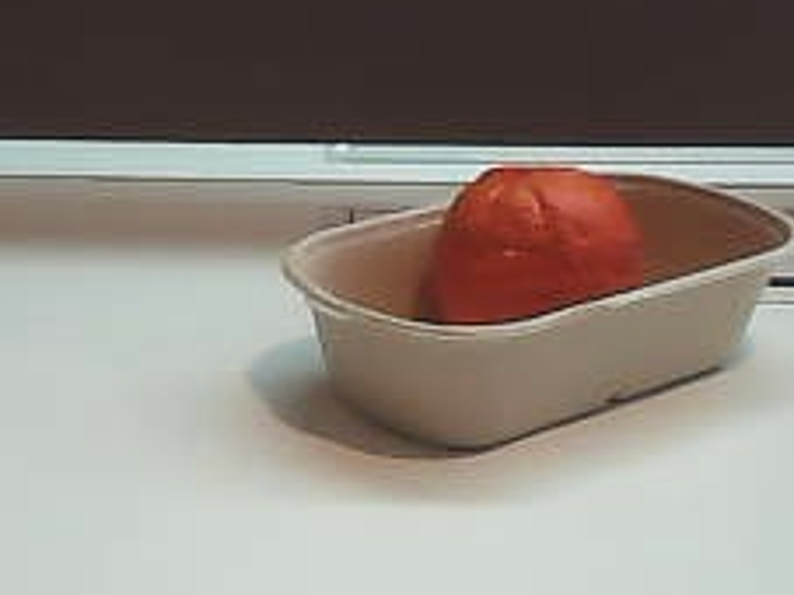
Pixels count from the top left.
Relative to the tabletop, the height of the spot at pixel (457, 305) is 3cm.
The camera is 23cm above the tabletop.
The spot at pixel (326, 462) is 0cm above the tabletop.
